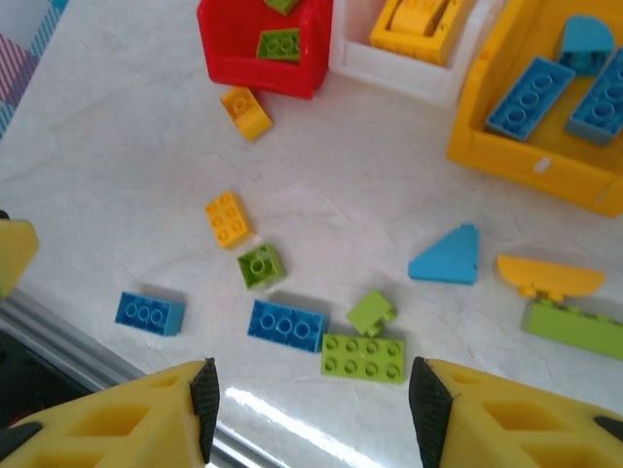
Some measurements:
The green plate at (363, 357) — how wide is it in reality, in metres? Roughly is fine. 0.03 m.
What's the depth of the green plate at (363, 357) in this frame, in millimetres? 293 mm.
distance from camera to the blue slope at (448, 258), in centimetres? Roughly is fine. 28 cm.
